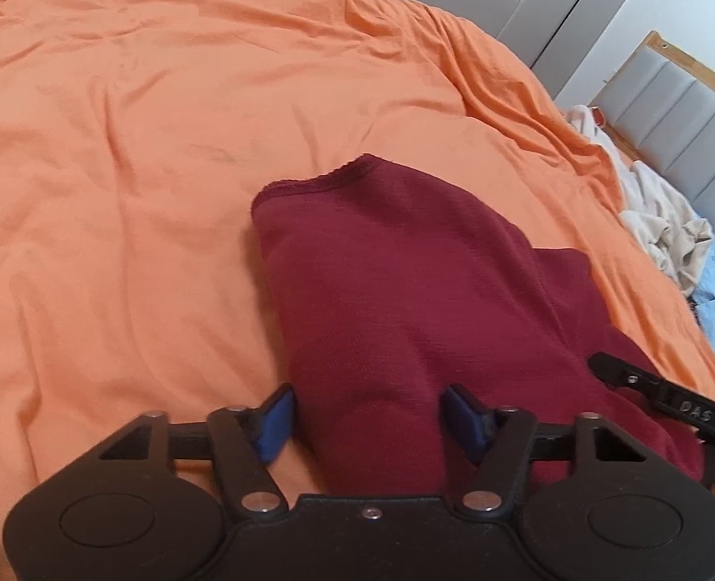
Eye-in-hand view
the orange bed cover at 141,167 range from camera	223mm
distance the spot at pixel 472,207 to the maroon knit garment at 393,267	78mm
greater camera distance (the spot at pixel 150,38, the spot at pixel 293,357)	the spot at pixel 150,38
